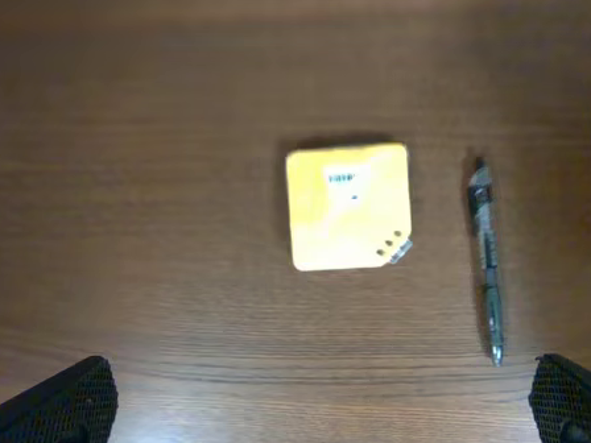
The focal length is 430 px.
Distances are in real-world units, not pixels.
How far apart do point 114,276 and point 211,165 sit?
11.5 cm

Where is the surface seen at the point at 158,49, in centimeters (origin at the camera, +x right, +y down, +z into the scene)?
(-9.7, -12.4, 31.7)

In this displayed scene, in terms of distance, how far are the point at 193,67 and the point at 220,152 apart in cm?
6.3

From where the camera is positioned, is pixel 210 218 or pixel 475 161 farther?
pixel 210 218

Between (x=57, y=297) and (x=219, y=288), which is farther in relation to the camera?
(x=57, y=297)

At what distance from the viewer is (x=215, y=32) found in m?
0.308

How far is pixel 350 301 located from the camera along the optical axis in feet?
0.990

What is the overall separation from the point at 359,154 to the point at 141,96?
166 mm

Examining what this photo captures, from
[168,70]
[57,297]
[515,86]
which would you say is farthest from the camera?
[57,297]

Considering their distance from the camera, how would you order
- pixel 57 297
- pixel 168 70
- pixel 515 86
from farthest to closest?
pixel 57 297 → pixel 168 70 → pixel 515 86

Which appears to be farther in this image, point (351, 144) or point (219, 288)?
point (219, 288)

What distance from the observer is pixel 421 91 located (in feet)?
0.928

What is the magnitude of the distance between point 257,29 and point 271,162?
9.3 centimetres

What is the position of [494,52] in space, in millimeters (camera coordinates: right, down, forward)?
(131, -112, 272)

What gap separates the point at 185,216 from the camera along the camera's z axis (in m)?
0.322

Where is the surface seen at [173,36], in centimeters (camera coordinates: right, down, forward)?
(-8.6, -13.2, 31.4)

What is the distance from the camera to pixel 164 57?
0.316 metres

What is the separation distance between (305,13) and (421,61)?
0.282 ft

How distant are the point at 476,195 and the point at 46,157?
31.7cm

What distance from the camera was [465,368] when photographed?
0.289 metres

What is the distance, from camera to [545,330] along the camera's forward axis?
0.277 m

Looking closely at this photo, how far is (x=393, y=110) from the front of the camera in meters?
0.287

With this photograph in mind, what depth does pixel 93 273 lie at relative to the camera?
339 mm
